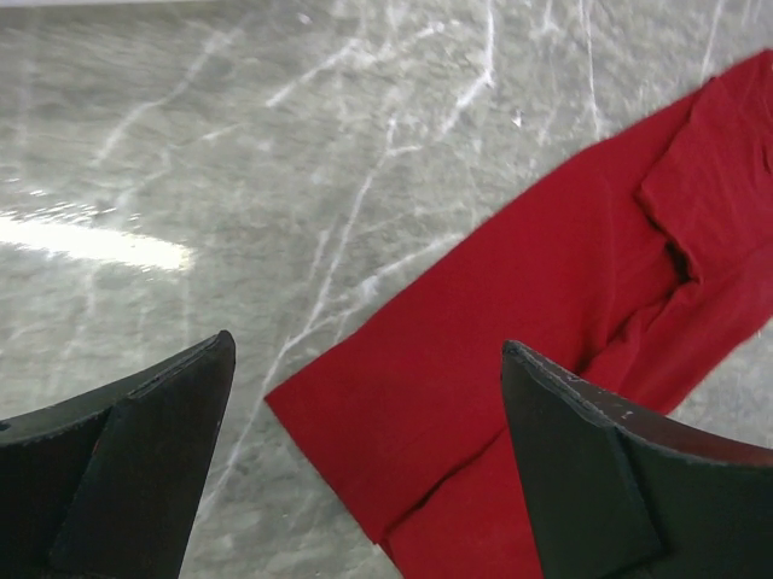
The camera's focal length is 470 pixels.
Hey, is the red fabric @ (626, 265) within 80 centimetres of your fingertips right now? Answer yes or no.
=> yes
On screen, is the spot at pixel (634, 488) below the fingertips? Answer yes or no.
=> yes
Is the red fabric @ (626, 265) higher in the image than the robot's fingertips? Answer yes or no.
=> yes
